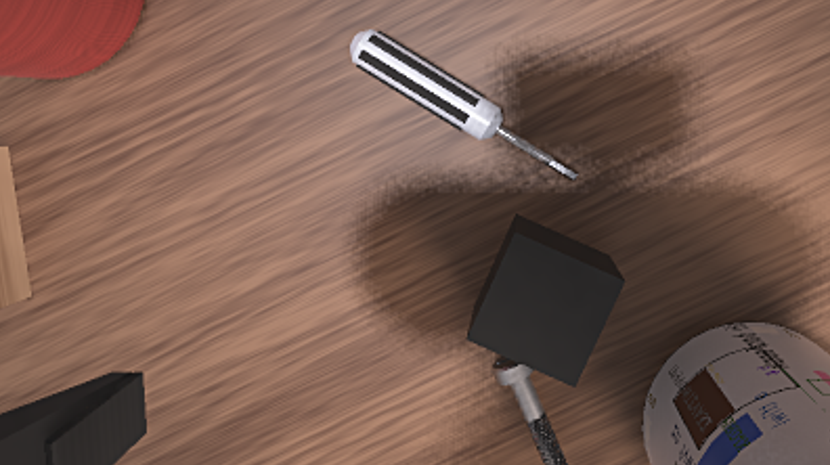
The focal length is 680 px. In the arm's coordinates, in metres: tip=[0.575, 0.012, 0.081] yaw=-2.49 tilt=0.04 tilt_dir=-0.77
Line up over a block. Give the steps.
Block: pixel (545, 300)
Going straight down, the gripper lands at: (516, 254)
Error right in the picture ≈ 0.009 m
Error up in the picture ≈ -0.014 m
Picture right, in the arm's axes = (cos(yaw), sin(yaw)) = (cos(-2.49), sin(-2.49)) = (-0.795, -0.606)
Picture up, in the arm's axes = (-sin(yaw), cos(yaw)) = (0.606, -0.795)
Move = error right · picture right + error up · picture up = 0.009 · (-0.795, -0.606) + (-0.014) · (0.606, -0.795) = (-0.016, 0.006) m
New position = tip + move = (0.575, 0.012) + (-0.016, 0.006) = (0.559, 0.018) m
Length of the move = √((-0.016)² + 0.006²) = 0.017 m
Lined up before the move (within 0.02 m)? 0.017 < 0.02, so yes
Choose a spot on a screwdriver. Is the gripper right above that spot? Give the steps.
Screwdriver: pixel (439, 93)
Going straight down, the gripper lands at: (516, 254)
Error right in the picture ≈ -0.026 m
Error up in the picture ≈ 0.049 m
Picture right, in the arm's axes = (cos(yaw), sin(yaw)) = (cos(-2.49), sin(-2.49)) = (-0.795, -0.606)
Picture up, in the arm's axes = (-sin(yaw), cos(yaw)) = (0.606, -0.795)
Move = error right · picture right + error up · picture up = -0.026 · (-0.795, -0.606) + 0.049 · (0.606, -0.795) = (0.050, -0.023) m
New position = tip + move = (0.575, 0.012) + (0.050, -0.023) = (0.625, -0.011) m
Length of the move = √(0.050² + (-0.023)²) = 0.055 m
Lined up (within 0.02 m)? 0.055 ≥ 0.02, so no
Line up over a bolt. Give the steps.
Bolt: pixel (533, 413)
Going straight down, the gripper lands at: (516, 254)
Error right in the picture ≈ 0.006 m
Error up in the picture ≈ -0.061 m
Picture right, in the arm's axes = (cos(yaw), sin(yaw)) = (cos(-2.49), sin(-2.49)) = (-0.795, -0.606)
Picture up, in the arm's axes = (-sin(yaw), cos(yaw)) = (0.606, -0.795)
Move = error right · picture right + error up · picture up = 0.006 · (-0.795, -0.606) + (-0.061) · (0.606, -0.795) = (-0.042, 0.045) m
New position = tip + move = (0.575, 0.012) + (-0.042, 0.045) = (0.533, 0.057) m
Length of the move = √((-0.042)² + 0.045²) = 0.062 m
Lined up before the move (within 0.02 m)? 0.062 ≥ 0.02, so no
